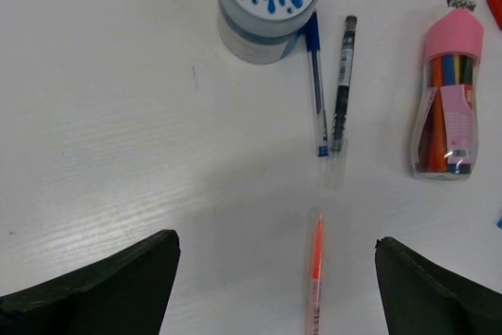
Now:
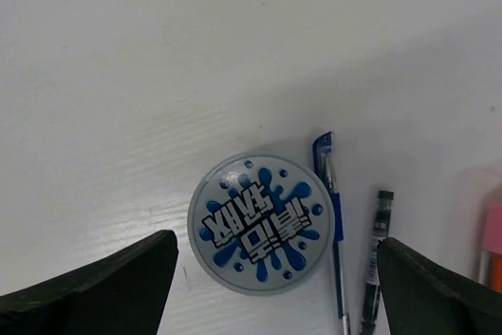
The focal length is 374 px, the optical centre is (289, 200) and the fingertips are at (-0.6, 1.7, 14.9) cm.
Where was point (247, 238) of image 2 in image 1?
out of view
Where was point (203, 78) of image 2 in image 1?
out of view
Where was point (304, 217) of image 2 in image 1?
out of view
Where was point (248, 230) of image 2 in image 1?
out of view
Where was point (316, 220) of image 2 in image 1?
out of view
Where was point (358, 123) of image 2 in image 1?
out of view
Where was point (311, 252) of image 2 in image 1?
out of view
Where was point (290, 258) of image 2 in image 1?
out of view
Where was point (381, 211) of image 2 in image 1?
[348, 31]
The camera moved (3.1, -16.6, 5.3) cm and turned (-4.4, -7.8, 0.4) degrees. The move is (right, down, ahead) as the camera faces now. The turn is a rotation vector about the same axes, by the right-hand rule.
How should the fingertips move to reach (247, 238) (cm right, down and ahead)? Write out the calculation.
Same point in image 1: out of view, so can't triangulate
Estimated depth: about 16.1 cm
Right of the camera = (x - centre x) * depth / focal length = (247 - 289) * 16.1 / 374 = -1.8 cm
Down from the camera = (y - centre y) * depth / focal length = (238 - 200) * 16.1 / 374 = 1.6 cm
From the fingertips = (right, down, depth) - fingertips = (-1.8, 1.6, 16.1) - (-0.6, 1.7, 14.9) = (-1.2, -0.1, 1.2) cm
Between the fingers? maybe
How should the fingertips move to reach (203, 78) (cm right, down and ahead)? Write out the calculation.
Same point in image 1: out of view, so can't triangulate
Estimated depth: about 22.0 cm
Right of the camera = (x - centre x) * depth / focal length = (203 - 289) * 22.0 / 374 = -5.1 cm
Down from the camera = (y - centre y) * depth / focal length = (78 - 200) * 22.0 / 374 = -7.2 cm
From the fingertips = (right, down, depth) - fingertips = (-5.1, -7.2, 22.0) - (-0.6, 1.7, 14.9) = (-4.5, -8.9, 7.1) cm
Between the fingers? no
